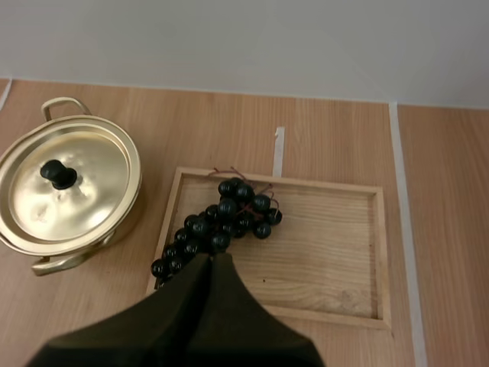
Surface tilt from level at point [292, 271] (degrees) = 0
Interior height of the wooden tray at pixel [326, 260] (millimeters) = 16
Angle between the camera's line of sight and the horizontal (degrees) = 65
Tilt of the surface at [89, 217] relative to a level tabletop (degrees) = 6
